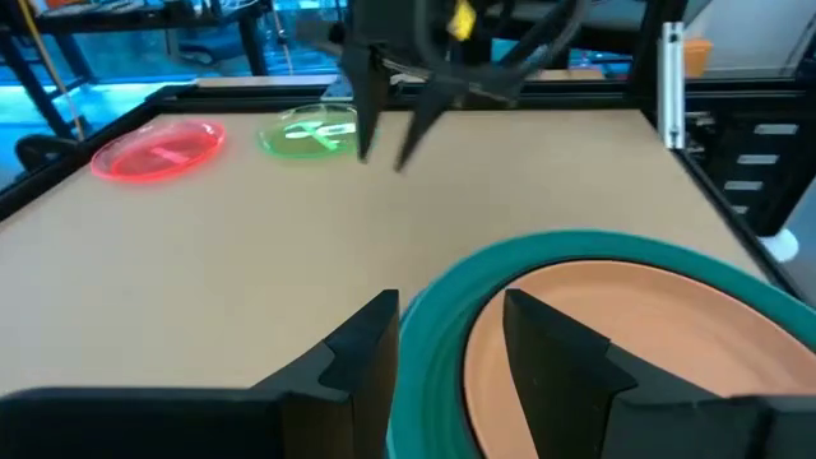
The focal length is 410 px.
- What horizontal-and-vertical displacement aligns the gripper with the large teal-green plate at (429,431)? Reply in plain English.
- The planar move that aligns the end effector with the large teal-green plate is 1 mm to the left and 112 mm down.
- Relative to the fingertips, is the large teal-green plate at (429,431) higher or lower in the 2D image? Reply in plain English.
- The large teal-green plate at (429,431) is lower in the 2D image.
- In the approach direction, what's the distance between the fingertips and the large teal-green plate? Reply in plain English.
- The forward offset of the large teal-green plate from the gripper's fingertips along the tool axis is 67 mm.
